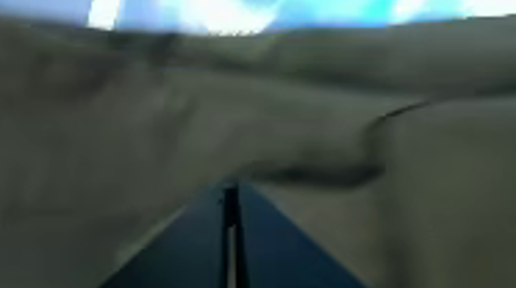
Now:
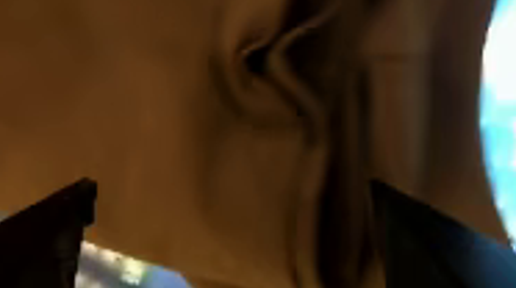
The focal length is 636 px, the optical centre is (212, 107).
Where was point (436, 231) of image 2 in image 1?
on the gripper
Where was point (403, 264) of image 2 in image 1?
on the gripper
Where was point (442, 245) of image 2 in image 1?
on the gripper
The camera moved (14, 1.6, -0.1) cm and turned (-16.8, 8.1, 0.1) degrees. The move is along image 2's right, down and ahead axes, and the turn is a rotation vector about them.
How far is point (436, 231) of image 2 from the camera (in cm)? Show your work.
Same point in image 1: it moves with the camera, so can't triangulate
Depth by eye ≈ 15.5 cm
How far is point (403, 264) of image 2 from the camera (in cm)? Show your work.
Same point in image 1: it moves with the camera, so can't triangulate
Depth by eye ≈ 16.4 cm
